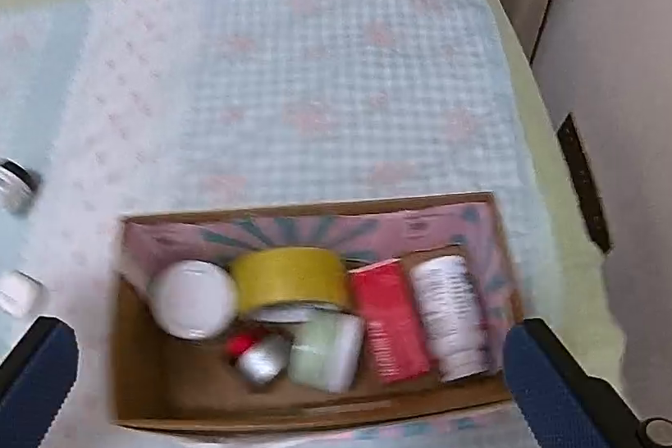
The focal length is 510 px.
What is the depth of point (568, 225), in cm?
48.9
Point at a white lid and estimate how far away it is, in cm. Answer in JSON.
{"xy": [194, 299], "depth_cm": 40.7}
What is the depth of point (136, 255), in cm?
40.9
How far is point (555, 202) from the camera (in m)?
0.498
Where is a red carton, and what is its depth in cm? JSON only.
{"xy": [390, 326], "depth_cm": 39.7}
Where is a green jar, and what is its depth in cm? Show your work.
Pixel: (329, 350)
Edge pixels: (292, 343), (358, 357)
Span in the image = √((358 - 292)² + (357 - 343)²) = 67 px
Physical span ≈ 5.2 cm
Distance = focal length · physical span / span in the image = 510 · 5.2 / 67 = 39.6 cm
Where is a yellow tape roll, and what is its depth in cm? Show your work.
Pixel: (292, 276)
Edge pixels: (234, 282), (347, 277)
Span in the image = √((347 - 234)² + (282 - 277)²) = 113 px
Physical span ≈ 9.2 cm
Distance = focal length · physical span / span in the image = 510 · 9.2 / 113 = 41.5 cm
